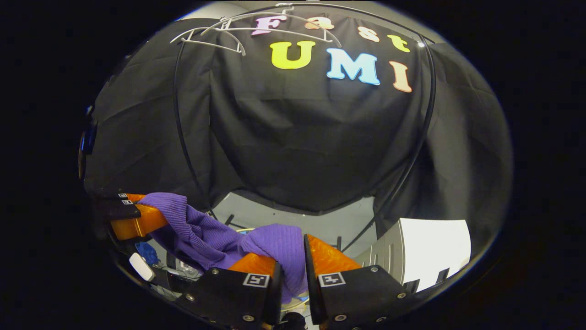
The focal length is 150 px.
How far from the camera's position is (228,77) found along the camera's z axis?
73.8cm

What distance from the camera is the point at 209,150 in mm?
981

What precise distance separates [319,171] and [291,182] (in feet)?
0.742

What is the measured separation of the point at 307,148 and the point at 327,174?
264mm

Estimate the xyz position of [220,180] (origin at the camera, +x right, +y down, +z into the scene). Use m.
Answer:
(-0.615, 0.118, 1.124)

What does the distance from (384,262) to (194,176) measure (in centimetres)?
94.9

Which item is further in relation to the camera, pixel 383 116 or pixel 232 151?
pixel 232 151

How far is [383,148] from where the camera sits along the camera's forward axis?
2.925 ft

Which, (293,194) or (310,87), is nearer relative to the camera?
(310,87)

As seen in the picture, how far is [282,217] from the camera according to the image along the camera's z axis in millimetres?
1059

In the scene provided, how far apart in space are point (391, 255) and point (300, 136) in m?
0.851

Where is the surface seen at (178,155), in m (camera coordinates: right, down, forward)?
(-0.711, -0.089, 0.699)

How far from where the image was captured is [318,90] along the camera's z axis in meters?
0.759

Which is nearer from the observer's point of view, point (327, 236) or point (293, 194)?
point (327, 236)

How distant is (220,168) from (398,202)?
4.697ft

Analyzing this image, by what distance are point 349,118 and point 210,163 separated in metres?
1.047

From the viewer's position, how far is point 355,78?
681 millimetres

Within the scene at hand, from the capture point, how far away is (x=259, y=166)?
3.432 feet

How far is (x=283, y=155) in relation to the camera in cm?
98.2

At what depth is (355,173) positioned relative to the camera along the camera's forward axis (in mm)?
1014

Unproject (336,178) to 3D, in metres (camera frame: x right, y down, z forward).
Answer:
(0.316, 0.088, 1.046)
